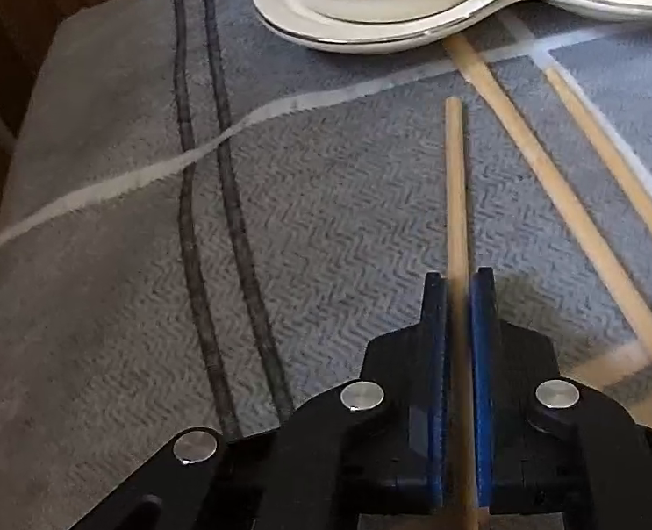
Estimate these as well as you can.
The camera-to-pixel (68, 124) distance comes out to 20 cm.
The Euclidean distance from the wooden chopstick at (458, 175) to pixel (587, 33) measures 9 cm.
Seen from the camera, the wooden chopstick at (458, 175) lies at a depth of 15 cm.
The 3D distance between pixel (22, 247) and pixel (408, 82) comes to 15 cm.
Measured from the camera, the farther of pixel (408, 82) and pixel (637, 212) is pixel (408, 82).
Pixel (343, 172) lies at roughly 16 cm from the camera.
